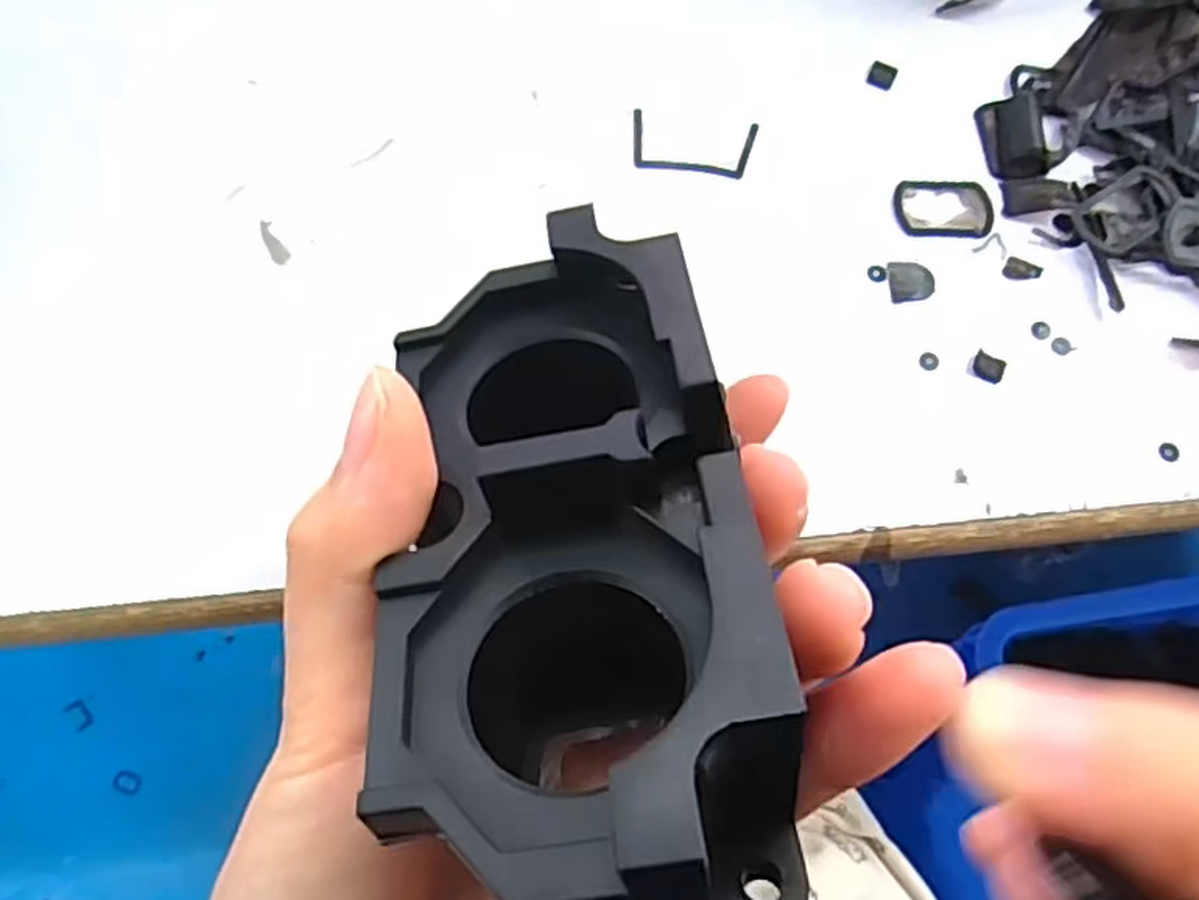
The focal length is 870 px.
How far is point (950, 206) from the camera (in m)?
0.22
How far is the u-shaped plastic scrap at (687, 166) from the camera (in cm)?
22.2
